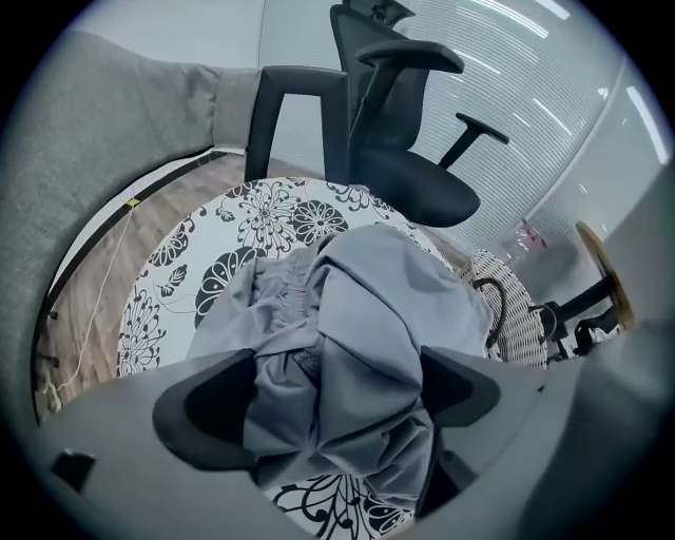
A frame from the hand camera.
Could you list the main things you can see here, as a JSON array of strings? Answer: ["crumpled garment", "round patterned table", "office chair", "woven basket", "sofa", "white cable", "wooden floor", "gripper fingers"]
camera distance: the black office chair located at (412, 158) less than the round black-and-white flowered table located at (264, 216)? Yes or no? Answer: no
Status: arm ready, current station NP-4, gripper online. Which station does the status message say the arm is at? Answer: The arm is at station NP-4.
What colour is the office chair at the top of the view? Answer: The office chair is black.
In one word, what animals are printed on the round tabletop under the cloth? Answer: Flowers
